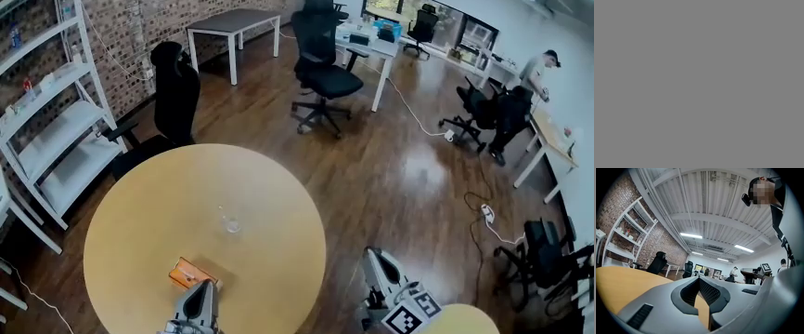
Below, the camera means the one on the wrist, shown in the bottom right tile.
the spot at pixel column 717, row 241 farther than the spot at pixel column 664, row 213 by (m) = 1.5
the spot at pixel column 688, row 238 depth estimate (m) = 3.4
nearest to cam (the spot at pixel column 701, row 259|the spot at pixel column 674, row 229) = spot at pixel column 674, row 229
